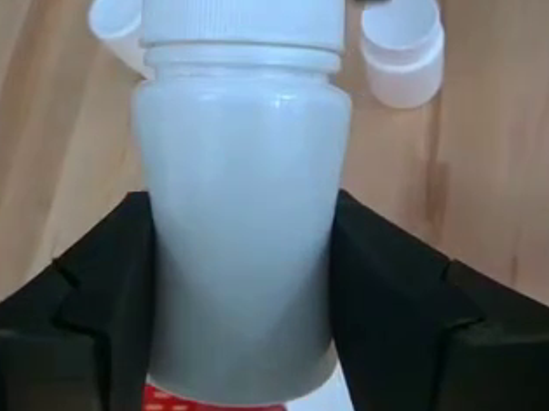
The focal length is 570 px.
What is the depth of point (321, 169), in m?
0.09
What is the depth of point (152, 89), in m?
0.09
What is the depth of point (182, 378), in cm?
9.0
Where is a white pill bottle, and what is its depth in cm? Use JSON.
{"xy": [239, 199], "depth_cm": 8.5}
